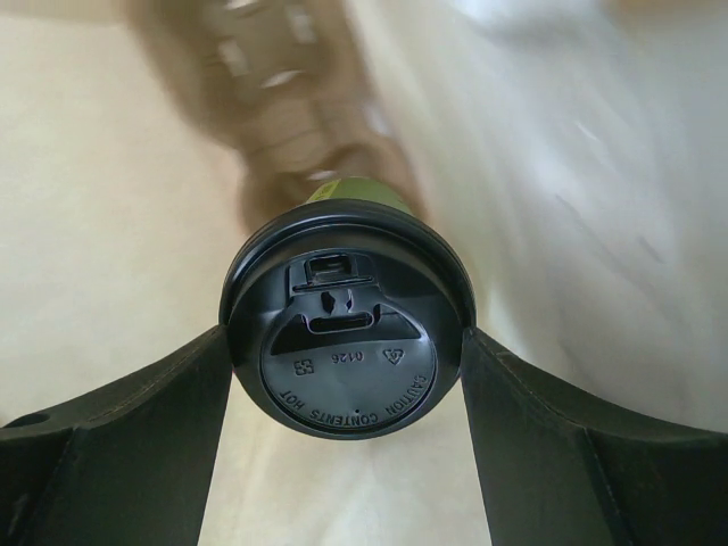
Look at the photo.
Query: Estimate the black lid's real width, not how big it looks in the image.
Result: Best guess: 7.7 centimetres.
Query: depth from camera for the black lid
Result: I'd say 13.4 centimetres.
